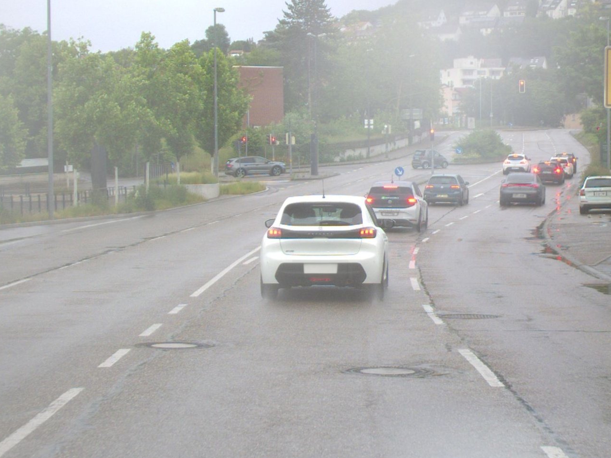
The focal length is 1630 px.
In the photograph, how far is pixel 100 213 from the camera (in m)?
58.3

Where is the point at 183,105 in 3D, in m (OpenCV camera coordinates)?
(-5.23, -5.30, 70.43)

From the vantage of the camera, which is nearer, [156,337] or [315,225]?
[156,337]

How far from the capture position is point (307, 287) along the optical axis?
72.8ft

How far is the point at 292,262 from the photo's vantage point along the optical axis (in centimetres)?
2148

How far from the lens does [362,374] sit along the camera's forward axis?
13517 mm

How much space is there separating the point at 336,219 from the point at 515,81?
11.5 metres

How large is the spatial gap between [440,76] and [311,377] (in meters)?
19.5

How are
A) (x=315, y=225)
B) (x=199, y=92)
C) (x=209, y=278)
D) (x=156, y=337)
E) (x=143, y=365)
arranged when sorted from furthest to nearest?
(x=199, y=92)
(x=209, y=278)
(x=315, y=225)
(x=156, y=337)
(x=143, y=365)

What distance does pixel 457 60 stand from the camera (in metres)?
32.2

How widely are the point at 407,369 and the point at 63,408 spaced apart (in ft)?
11.7

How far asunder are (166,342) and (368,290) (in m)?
5.90

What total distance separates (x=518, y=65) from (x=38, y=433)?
22.9 m

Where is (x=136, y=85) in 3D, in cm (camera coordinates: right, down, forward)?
(-674, -569, 6528)

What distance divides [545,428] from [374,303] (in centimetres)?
1087

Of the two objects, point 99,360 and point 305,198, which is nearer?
point 99,360

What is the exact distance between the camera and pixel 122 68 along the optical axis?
60.8 meters

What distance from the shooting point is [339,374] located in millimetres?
13692

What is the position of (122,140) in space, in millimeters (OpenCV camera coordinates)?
(-7340, -3523, 65741)

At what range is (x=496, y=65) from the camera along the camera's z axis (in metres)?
32.2

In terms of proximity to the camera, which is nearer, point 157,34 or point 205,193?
point 157,34

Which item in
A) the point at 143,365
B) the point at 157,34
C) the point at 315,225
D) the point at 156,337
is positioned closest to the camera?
the point at 143,365

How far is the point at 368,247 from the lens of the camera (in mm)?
21438
